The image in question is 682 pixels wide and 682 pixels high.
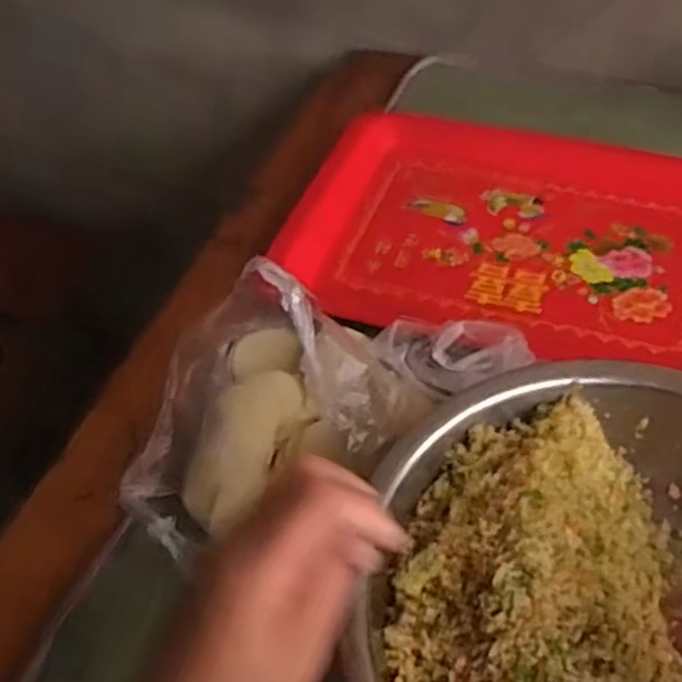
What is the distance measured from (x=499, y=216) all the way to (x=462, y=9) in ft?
0.889

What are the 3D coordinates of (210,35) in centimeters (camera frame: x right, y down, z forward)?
(-15.8, -37.7, 94.3)

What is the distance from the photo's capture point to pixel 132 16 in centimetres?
91.3

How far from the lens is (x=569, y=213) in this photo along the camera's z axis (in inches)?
25.53

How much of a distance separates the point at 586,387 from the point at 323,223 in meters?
0.284

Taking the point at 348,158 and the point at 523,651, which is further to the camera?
the point at 348,158

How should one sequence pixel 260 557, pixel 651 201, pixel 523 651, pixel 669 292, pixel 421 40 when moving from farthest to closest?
pixel 421 40, pixel 651 201, pixel 669 292, pixel 523 651, pixel 260 557

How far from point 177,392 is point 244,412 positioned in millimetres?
44

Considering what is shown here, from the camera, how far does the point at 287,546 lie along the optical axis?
27.8cm

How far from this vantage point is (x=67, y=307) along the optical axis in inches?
41.46

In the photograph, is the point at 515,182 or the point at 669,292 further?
the point at 515,182

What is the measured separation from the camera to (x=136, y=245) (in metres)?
1.064

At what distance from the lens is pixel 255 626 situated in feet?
0.902

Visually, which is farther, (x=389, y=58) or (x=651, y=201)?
(x=389, y=58)

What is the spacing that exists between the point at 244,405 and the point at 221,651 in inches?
9.32

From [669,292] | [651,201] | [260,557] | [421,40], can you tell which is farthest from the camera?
[421,40]

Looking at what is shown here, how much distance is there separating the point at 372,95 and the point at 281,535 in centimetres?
60.6

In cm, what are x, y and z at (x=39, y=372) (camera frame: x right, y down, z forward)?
(-41.2, 4.3, 106.3)

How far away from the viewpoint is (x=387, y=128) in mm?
733

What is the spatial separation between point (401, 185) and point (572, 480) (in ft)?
1.154

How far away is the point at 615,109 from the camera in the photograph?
75.7cm

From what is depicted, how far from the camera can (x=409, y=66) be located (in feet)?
2.673

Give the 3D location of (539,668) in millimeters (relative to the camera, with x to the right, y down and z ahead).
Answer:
(88, 145, 329)
